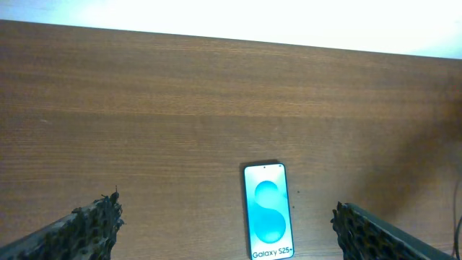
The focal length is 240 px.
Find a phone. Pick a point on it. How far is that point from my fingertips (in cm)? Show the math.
Where the fingertips would meet: at (229, 213), depth ≈ 9.5 cm
Phone: at (265, 180), depth ≈ 40.3 cm
Ahead = object depth - fingertip depth = 40.3 - 9.5 = 30.8 cm
Right of the fingertips ≈ 5.9 cm
Down from the fingertips ≈ 5.3 cm
Distance = √(ahead² + right² + down²) = √(30.8² + 5.9² + 5.3²) = 31.8 cm
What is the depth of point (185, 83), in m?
0.41
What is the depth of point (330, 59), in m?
0.48
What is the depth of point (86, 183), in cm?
35.9
